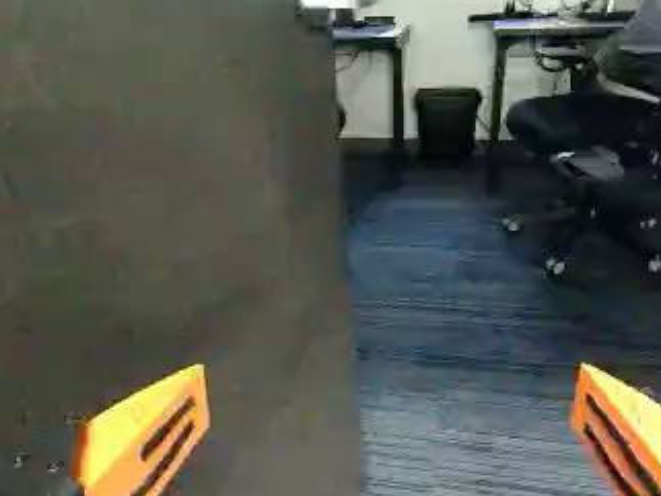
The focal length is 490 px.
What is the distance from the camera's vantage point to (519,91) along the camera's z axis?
107.72 inches

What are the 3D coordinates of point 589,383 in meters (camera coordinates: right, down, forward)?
(0.090, 0.047, 0.161)

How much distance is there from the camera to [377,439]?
3.996ft

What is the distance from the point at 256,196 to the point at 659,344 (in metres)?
1.475

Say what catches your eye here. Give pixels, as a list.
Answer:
- door [52,165]

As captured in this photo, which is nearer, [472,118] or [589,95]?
[589,95]

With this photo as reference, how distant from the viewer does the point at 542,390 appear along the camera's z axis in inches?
51.07

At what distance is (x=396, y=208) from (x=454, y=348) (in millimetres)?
1073

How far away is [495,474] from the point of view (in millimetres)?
1090

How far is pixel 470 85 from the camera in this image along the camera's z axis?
2818 mm

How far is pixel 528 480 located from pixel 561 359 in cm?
44.5

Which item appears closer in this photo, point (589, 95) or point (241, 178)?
point (241, 178)

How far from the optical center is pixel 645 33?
64.15 inches

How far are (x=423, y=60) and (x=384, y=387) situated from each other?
6.899 feet

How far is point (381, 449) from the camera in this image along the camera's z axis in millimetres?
1190

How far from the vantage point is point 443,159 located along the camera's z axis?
292.8 cm

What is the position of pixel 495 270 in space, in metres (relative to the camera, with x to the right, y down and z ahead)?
(0.638, 0.089, 1.844)

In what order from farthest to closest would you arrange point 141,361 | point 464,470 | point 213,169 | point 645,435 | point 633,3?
point 633,3, point 464,470, point 213,169, point 141,361, point 645,435
